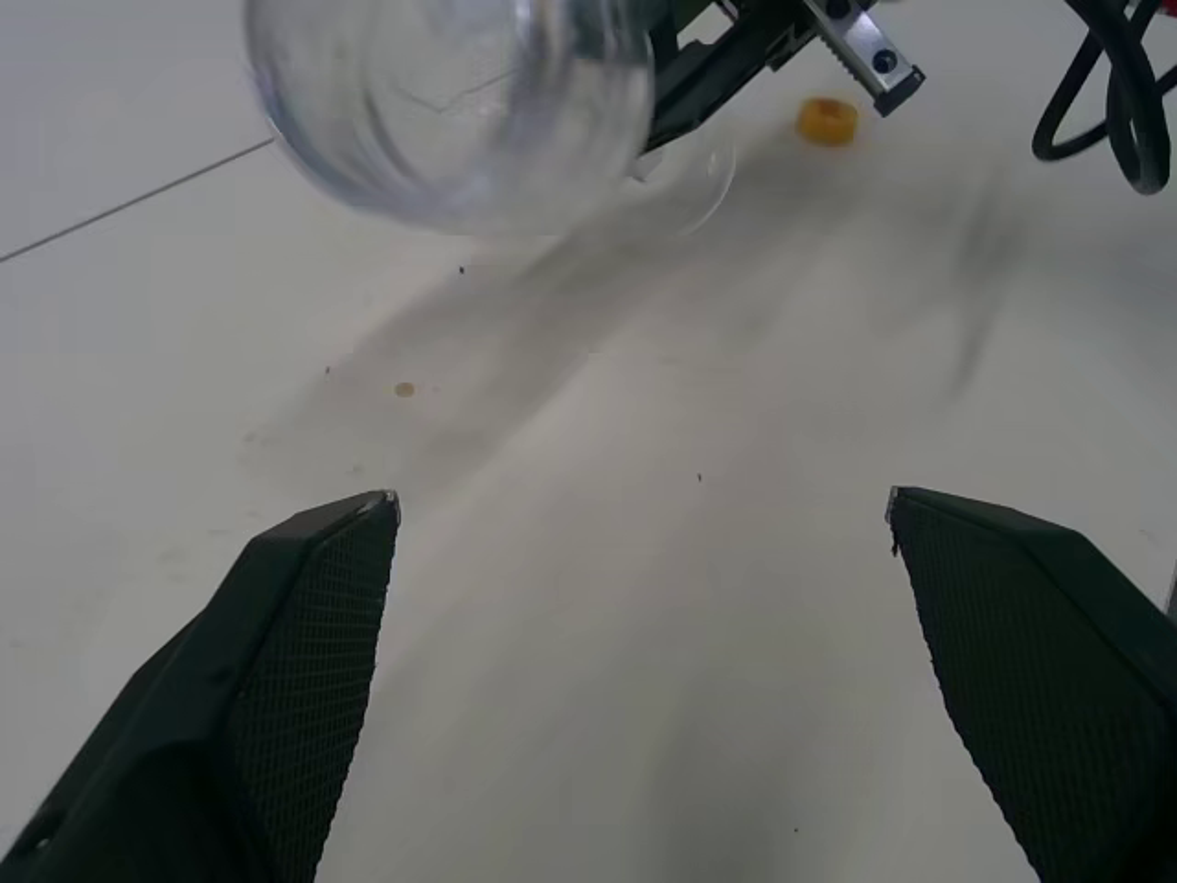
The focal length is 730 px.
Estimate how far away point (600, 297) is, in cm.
28.6
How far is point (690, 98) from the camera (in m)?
0.235
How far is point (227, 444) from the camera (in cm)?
23.2
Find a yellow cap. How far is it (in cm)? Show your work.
Location: (828, 120)
Edges: (799, 116), (855, 127)
Span in the image = sqrt((855 - 799)^2 + (127 - 116)^2) = 57 px
Actual span ≈ 2.9 cm
Depth = focal length * actual span / span in the image = 730 * 2.9 / 57 = 37.1 cm
